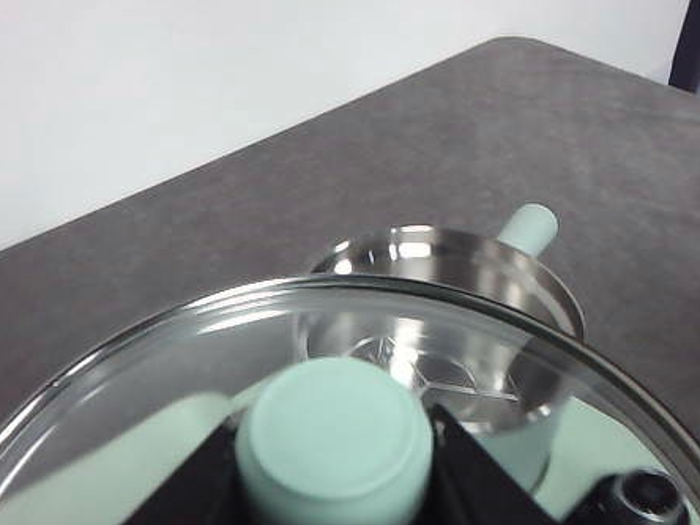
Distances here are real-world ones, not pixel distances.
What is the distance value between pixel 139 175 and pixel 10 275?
0.514 feet

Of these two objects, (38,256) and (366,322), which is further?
(38,256)

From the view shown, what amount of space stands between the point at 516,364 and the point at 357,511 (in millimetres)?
99

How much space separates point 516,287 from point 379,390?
1.098ft

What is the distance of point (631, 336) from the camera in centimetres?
57.2

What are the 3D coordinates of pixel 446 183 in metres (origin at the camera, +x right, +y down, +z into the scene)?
(0.099, -0.081, 0.733)

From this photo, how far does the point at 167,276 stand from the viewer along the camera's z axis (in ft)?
2.01

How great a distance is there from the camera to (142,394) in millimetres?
178

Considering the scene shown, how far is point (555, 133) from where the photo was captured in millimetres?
815

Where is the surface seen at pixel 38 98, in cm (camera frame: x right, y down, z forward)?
(-26.0, -13.7, 59.6)

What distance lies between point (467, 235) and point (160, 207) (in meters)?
0.36

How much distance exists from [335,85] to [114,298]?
15.06 inches

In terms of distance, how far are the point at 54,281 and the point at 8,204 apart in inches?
3.34

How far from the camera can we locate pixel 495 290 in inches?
17.33

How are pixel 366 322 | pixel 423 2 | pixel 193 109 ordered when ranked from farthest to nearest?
1. pixel 423 2
2. pixel 193 109
3. pixel 366 322

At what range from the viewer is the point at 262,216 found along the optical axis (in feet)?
2.24

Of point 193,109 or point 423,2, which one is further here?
point 423,2

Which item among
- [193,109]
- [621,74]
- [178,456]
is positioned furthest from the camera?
[621,74]

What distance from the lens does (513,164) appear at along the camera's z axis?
0.76m

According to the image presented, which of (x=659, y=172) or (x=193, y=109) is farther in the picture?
(x=659, y=172)

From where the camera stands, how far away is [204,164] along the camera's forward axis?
2.458ft

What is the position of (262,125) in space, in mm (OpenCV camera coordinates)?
(-96, -151, 784)

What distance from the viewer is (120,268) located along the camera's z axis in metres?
0.62
